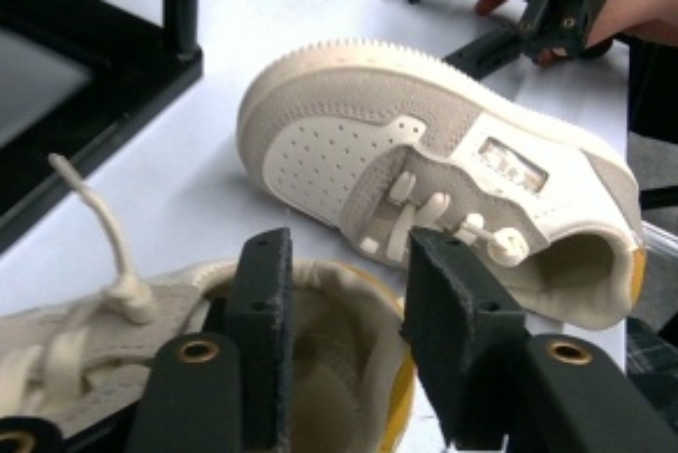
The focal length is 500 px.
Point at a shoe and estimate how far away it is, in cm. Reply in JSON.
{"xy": [384, 142], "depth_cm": 16.9}
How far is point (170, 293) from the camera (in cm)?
9.4
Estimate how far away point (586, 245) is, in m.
0.187
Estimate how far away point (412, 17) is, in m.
0.350
